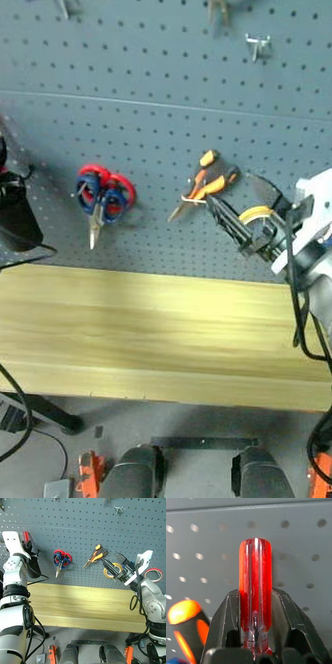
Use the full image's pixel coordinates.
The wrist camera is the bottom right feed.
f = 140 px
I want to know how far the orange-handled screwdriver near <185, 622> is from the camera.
I'd estimate 0.098 m.
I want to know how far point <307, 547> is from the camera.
I'd estimate 0.121 m.
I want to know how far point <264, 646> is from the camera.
I'd estimate 0.098 m.
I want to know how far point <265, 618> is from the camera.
I'd estimate 0.096 m.
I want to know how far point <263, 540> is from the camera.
I'd estimate 0.097 m.
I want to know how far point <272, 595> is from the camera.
I'd estimate 0.095 m.
